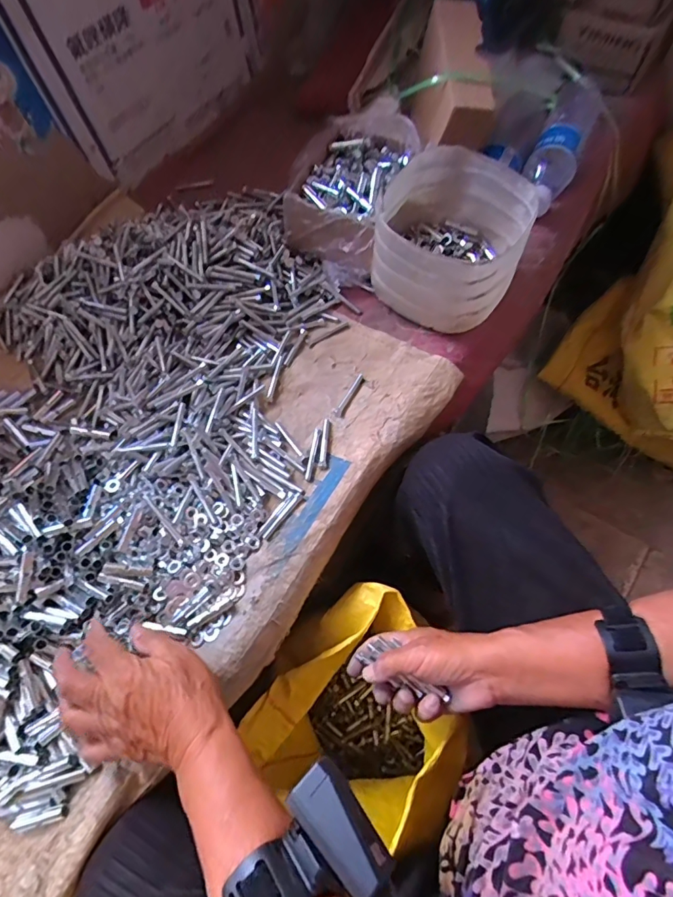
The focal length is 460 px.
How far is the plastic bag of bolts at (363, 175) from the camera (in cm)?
59.6
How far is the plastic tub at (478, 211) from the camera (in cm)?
52.3
